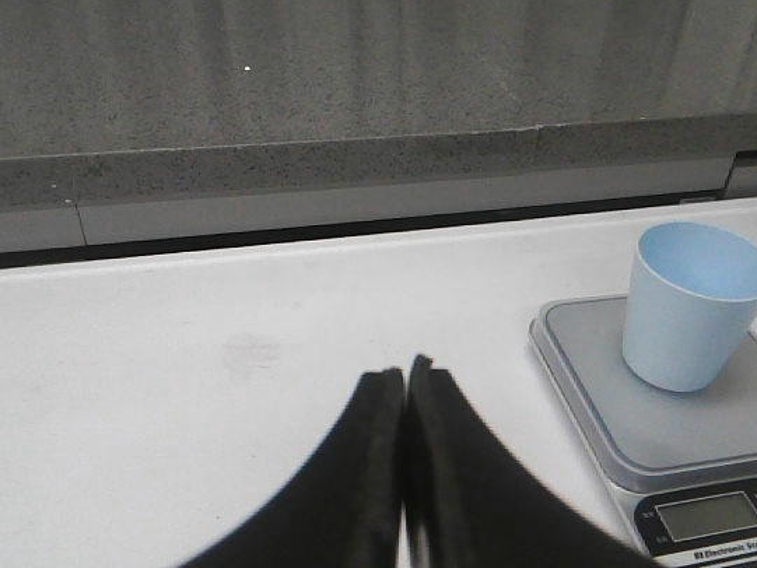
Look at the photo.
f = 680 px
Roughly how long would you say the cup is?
4.0 inches.
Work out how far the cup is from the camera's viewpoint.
14.6 inches.
